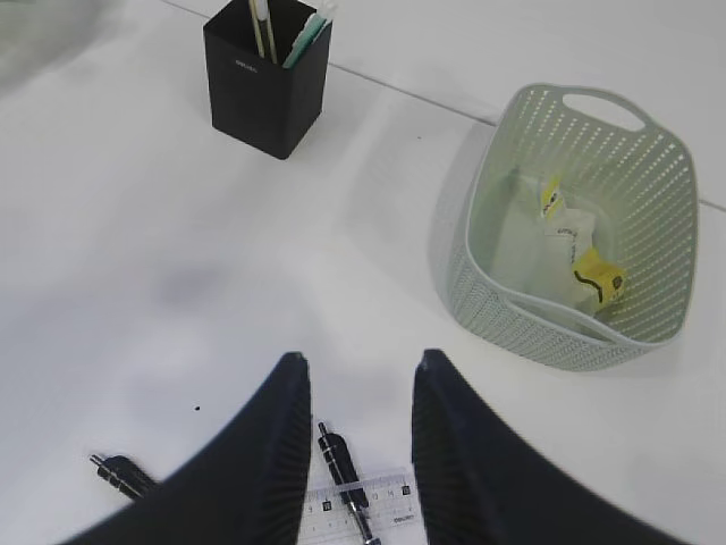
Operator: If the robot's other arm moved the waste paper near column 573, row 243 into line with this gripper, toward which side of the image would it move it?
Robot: Left
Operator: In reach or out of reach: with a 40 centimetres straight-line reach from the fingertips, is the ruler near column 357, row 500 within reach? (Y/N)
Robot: Y
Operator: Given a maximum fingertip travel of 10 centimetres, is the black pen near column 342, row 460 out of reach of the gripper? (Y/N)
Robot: Y
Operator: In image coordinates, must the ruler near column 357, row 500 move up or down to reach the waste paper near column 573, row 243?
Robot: Up
